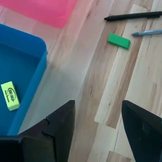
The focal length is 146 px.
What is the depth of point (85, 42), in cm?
30.3
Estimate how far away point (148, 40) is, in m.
0.320
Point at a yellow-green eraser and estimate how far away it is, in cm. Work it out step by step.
Position in the image: (9, 95)
Edge pixels: (6, 82), (14, 109)
Size in pixels = sqrt((14 - 6)**2 + (109 - 82)**2) = 28 px
Actual size ~ 5.1 cm
Distance from the camera = focal length * actual size / size in pixels = 146 * 5.1 / 28 = 26.6 cm
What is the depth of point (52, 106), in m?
0.270
